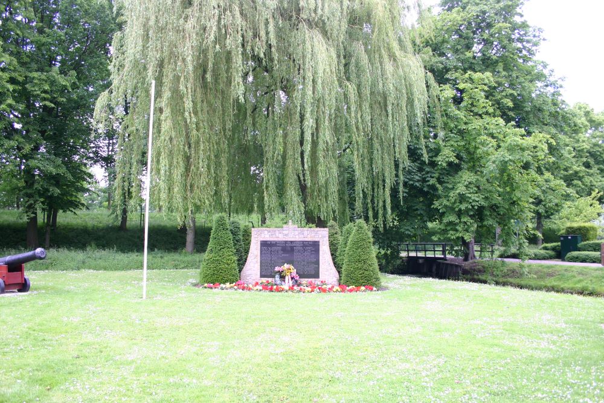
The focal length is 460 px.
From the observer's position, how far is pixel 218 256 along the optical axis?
43.9ft

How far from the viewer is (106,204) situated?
133 ft

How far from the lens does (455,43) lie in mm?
22375

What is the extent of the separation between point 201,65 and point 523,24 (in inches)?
682

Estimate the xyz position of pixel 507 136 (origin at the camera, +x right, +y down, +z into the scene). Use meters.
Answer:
(8.08, -2.55, 18.20)

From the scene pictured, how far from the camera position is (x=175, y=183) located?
1259 cm

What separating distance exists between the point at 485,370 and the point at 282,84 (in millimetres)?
11121

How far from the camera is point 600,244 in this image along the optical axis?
25750mm

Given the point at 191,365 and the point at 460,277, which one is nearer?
the point at 191,365

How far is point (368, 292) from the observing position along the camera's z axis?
12.4 metres

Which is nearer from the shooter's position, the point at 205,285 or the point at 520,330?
the point at 520,330

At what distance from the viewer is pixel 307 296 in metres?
11.5

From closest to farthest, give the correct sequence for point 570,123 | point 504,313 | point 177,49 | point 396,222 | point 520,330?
point 520,330
point 504,313
point 177,49
point 396,222
point 570,123

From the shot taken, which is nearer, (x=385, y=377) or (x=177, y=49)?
(x=385, y=377)

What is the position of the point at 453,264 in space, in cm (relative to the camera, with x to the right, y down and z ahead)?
(755, 317, 2305)

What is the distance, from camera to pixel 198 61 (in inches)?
516

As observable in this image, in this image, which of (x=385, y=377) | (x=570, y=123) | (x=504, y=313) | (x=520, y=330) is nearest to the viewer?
(x=385, y=377)

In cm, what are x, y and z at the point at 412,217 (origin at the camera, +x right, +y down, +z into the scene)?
(477, 71, 1997)

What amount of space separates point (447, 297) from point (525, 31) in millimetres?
17153

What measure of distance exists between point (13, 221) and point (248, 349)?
85.0ft

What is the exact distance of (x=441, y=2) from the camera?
2506 centimetres

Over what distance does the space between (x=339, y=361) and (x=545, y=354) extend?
9.28 feet

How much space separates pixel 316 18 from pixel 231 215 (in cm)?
771
